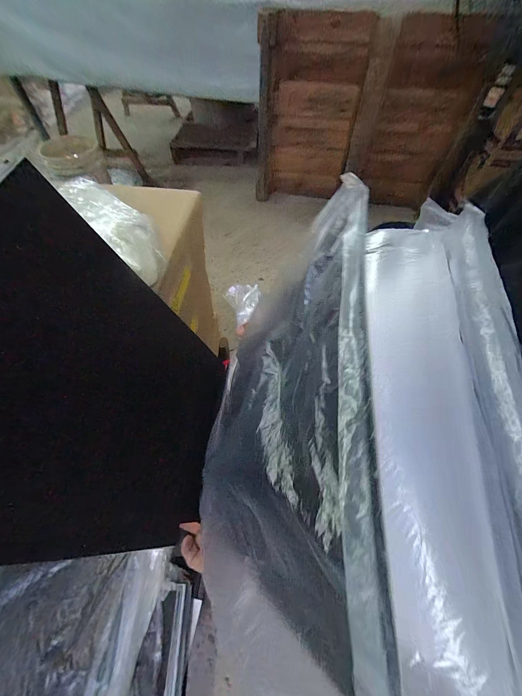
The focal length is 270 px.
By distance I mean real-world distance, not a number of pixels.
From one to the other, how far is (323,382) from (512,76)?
1372mm

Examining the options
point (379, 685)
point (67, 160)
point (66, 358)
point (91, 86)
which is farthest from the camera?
point (91, 86)

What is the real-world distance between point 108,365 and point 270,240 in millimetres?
1294

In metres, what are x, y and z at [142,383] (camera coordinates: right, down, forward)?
(-0.182, 0.055, 0.414)

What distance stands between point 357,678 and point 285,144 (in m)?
1.914

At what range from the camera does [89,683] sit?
405 mm

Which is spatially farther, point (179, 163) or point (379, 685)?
point (179, 163)

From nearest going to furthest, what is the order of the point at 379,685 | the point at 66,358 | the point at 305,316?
the point at 379,685, the point at 305,316, the point at 66,358

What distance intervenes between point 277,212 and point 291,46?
0.716 meters

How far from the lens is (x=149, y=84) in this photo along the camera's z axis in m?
1.768

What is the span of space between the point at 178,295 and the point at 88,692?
612 millimetres

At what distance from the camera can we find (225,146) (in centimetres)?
199.7

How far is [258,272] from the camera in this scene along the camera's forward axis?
1.390 metres

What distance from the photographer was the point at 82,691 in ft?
1.317

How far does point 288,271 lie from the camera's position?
1412mm

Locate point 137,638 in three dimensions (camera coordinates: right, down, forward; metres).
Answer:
(-0.205, 0.484, 0.450)

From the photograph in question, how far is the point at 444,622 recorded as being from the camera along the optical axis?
0.328 feet

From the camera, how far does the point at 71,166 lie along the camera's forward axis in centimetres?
132.4

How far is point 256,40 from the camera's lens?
1.294 metres

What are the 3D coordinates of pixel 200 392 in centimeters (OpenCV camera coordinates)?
(-9.9, 7.2, 44.4)

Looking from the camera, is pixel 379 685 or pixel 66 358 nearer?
pixel 379 685

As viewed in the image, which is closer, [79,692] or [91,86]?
[79,692]

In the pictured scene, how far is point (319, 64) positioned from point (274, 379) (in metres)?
1.851
